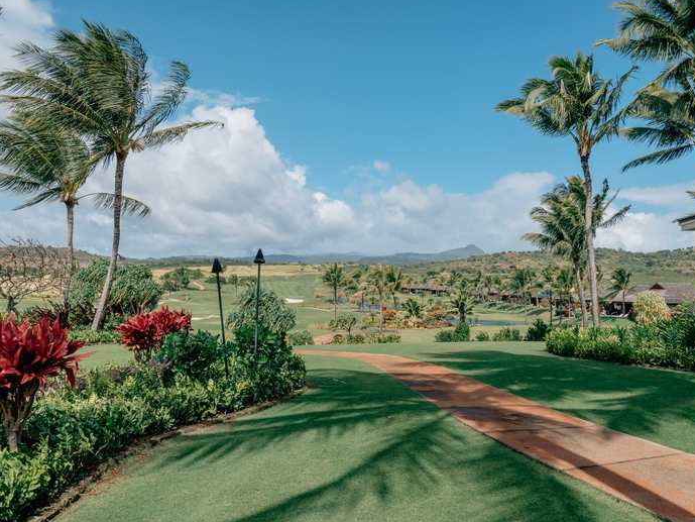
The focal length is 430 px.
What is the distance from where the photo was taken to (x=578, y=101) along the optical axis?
57.9 ft

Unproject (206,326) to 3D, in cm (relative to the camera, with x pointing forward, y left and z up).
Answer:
(3982, 1287, -600)

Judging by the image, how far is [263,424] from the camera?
249 inches

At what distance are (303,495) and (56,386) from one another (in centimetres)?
539

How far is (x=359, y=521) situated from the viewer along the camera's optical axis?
140 inches

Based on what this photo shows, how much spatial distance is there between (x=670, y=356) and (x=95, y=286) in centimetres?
2394

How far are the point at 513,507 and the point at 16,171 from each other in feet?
78.5

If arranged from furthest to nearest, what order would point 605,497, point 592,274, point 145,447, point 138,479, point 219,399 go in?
point 592,274 > point 219,399 > point 145,447 > point 138,479 > point 605,497

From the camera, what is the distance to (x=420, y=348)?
1742 cm

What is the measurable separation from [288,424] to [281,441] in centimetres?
70

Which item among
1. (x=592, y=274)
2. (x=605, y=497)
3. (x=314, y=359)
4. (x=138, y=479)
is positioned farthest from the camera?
(x=592, y=274)

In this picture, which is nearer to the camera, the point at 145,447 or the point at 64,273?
the point at 145,447

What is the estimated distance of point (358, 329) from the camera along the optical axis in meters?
49.4

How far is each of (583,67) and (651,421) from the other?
16.9 meters

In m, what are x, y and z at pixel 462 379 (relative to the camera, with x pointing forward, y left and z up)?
(9.59, -2.55, -2.62)

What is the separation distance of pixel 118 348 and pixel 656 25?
2122cm

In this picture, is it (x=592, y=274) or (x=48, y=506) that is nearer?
(x=48, y=506)

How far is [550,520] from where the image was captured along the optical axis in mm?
3382

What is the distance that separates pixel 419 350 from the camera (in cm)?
1661

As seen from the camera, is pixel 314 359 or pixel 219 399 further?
pixel 314 359

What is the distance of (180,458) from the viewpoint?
5.15m

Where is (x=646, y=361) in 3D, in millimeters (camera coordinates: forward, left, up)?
(10861, -7554, -2555)

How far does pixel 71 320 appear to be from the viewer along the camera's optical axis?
788 inches
